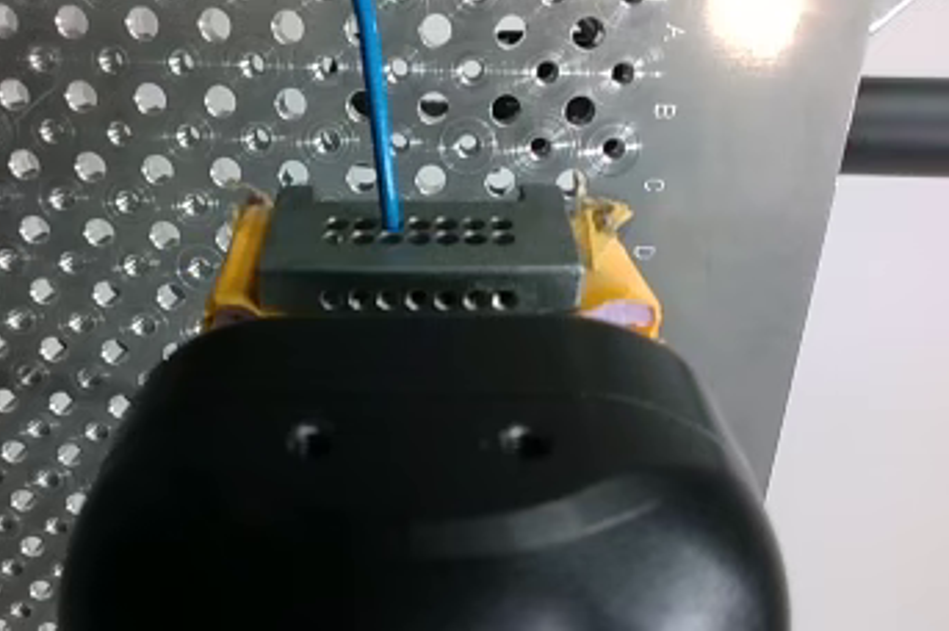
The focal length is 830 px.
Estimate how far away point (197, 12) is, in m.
0.227
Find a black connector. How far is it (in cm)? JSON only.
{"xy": [416, 253], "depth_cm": 11.3}
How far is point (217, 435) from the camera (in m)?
0.070
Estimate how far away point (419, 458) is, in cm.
6.8
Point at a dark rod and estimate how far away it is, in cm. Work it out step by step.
Location: (914, 123)
Edge pixels: (910, 78), (910, 175)
Apparent size = 175 - 78 = 97 px
True size ≈ 2.9 cm
Distance from the camera = focal length × true size / apparent size = 830 × 2.9 / 97 = 24.8 cm
